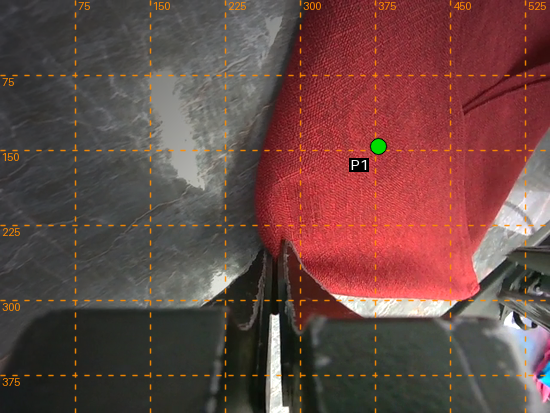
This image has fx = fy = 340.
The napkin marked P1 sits 6.6 inches from the camera.
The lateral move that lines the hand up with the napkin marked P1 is 2.0 inches right.
